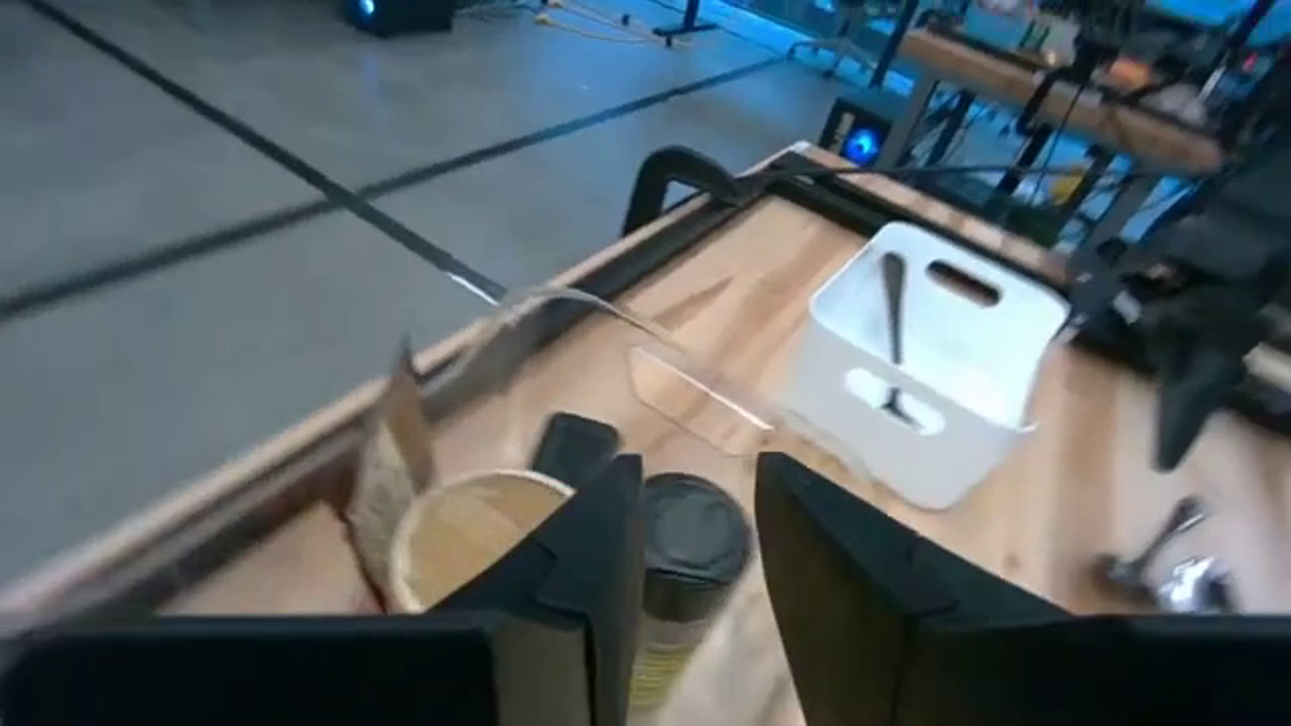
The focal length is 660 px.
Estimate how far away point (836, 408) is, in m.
0.388
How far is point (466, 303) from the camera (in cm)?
180.7
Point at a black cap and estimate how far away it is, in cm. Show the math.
Pixel: (696, 525)
Edges: (697, 478), (697, 620)
Apparent size = 620 - 478 = 142 px
Physical size ≈ 4.4 cm
Depth = focal length × physical size / apparent size = 660 × 4.4 / 142 = 20.5 cm
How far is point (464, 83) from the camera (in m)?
2.947
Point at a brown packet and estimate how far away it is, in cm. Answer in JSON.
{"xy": [396, 464], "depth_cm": 21.4}
